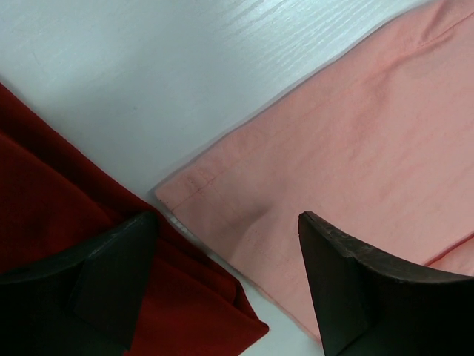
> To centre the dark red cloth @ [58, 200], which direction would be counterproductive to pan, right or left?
Right
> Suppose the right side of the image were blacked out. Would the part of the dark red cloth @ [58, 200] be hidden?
No
